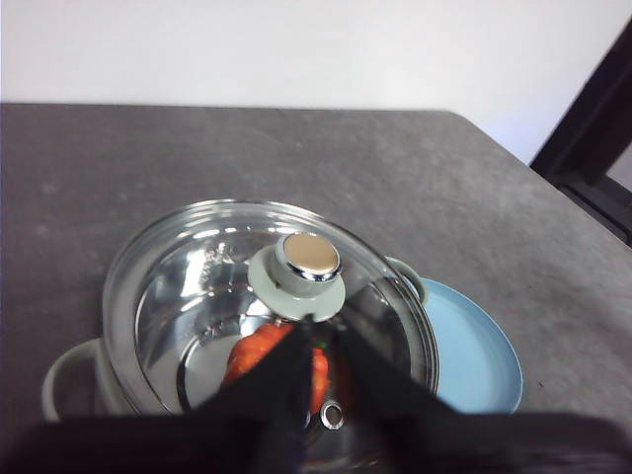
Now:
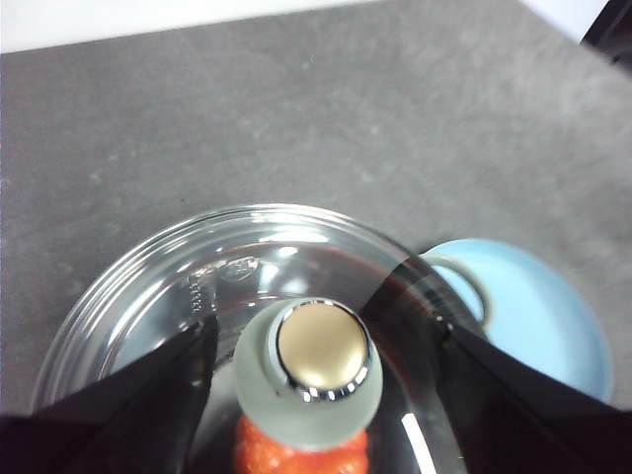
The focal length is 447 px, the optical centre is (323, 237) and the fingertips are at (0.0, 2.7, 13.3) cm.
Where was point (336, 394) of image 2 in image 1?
[318, 278]
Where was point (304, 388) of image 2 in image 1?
[298, 271]
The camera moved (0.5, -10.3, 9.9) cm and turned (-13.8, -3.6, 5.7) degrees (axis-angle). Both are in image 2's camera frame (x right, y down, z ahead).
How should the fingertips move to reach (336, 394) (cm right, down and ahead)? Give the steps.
In image 1: (318, 278)
Lens distortion: small
Without the rotation = (318, 278) rotated by (13.8, 3.6, -5.7) degrees = (345, 169)
Disparity in y = 169 - 394 = -225 px
Pixels from centre = 169 - 237 = -68 px
Depth = (focal length * move down - pixels from centre * move ahead) / disparity = (447 * (-10.3) - (-68) * 9.9) / (-225) = (-4604.1 - (-673.2)) / (-225) = -3930.9 / (-225) = 17.5 cm
Right of the camera = (x - centre x) * depth / focal length = (336 - 323) * 17.5 / 447 = 0.5 cm
Down from the camera = (y - centre y) * depth / focal length = (394 - 237) * 17.5 / 447 = 6.1 cm
Offset = (right, down, depth) - fingertips = (0.5, 6.1, 17.5) - (0.0, 2.7, 13.3) = (0.5, 3.4, 4.2) cm
Between the fingers? no
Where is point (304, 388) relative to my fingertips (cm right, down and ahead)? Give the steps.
In image 1: (298, 271)
Lens distortion: small
Without the rotation = (298, 271) rotated by (13.8, 3.6, -5.7) degrees = (324, 164)
Disparity in y = 164 - 388 = -224 px
Pixels from centre = 164 - 237 = -73 px
Depth = (focal length * move down - pixels from centre * move ahead) / disparity = (447 * (-10.3) - (-73) * 9.9) / (-224) = (-4604.1 - (-722.7)) / (-224) = -3881.4 / (-224) = 17.3 cm
Right of the camera = (x - centre x) * depth / focal length = (304 - 323) * 17.3 / 447 = -0.7 cm
Down from the camera = (y - centre y) * depth / focal length = (388 - 237) * 17.3 / 447 = 5.8 cm
Offset = (right, down, depth) - fingertips = (-0.7, 5.8, 17.3) - (0.0, 2.7, 13.3) = (-0.7, 3.1, 4.0) cm
Between the fingers? no
